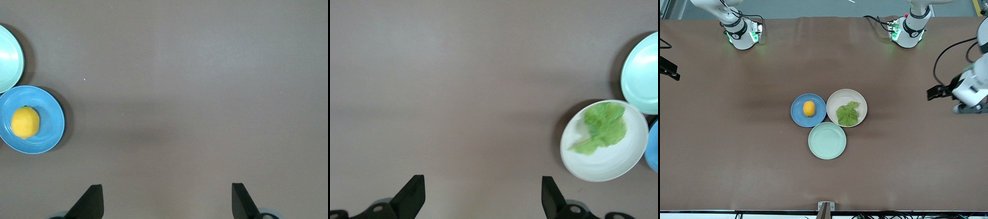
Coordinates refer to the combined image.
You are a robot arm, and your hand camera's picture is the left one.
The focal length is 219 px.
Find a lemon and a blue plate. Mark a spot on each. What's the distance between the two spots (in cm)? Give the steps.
Lemon: at (25, 122), depth ~ 57.9 cm
Blue plate: at (52, 125), depth ~ 63.0 cm
Offset in the image plane ~ 4.3 cm
Depth offset = 63.0 - 57.9 = 5.1 cm
Distance = sqrt(offset in the image plane**2 + depth offset**2) = sqrt(4.3**2 + 5.1**2) = 6.7 cm
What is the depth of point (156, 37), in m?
0.596
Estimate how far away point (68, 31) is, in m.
0.595
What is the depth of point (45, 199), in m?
0.681
